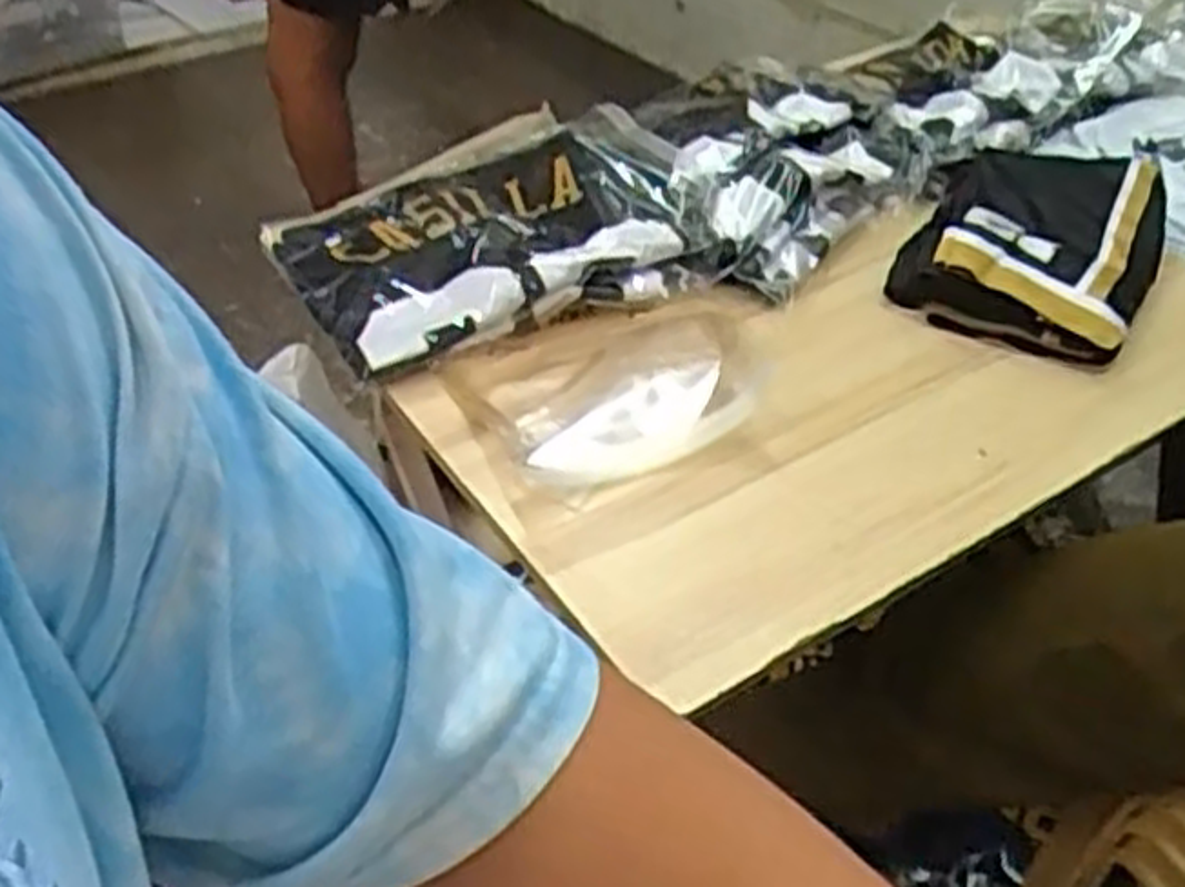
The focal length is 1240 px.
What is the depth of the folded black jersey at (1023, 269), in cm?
110.3
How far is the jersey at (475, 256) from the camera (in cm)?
104.4
